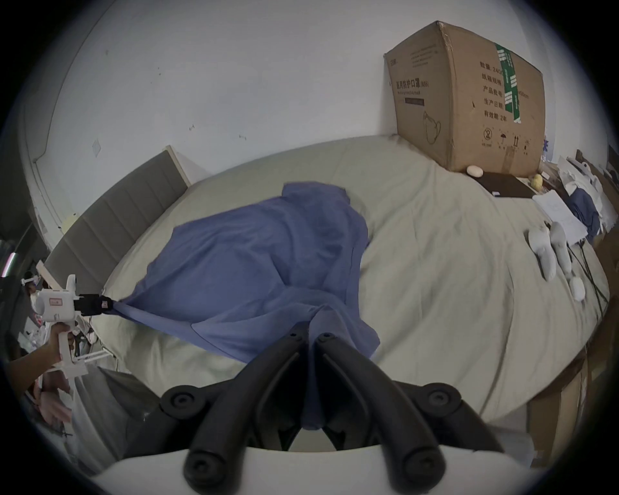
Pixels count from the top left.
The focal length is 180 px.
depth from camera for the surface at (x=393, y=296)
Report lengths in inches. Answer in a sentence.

In this image, the depth of the surface at (x=393, y=296) is roughly 9.0 inches.

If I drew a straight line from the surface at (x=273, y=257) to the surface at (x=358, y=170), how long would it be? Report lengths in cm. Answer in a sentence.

Between the surface at (x=273, y=257) and the surface at (x=358, y=170), the distance is 40.6 centimetres.

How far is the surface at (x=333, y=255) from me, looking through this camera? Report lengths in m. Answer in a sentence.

Measured from the camera, the surface at (x=333, y=255) is 0.295 metres away.

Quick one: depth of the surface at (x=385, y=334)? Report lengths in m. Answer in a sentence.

The surface at (x=385, y=334) is at a depth of 0.196 metres.

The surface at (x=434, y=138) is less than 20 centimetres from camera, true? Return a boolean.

false

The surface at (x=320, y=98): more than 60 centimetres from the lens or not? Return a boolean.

true

